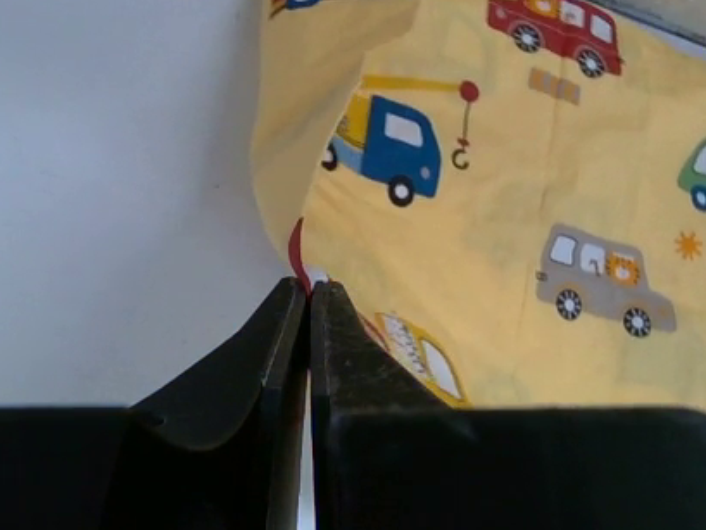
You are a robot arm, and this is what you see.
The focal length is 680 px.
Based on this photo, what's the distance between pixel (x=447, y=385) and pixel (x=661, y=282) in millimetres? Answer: 176 millimeters
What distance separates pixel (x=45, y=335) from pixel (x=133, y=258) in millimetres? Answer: 55 millimeters
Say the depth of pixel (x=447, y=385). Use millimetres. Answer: 327 millimeters
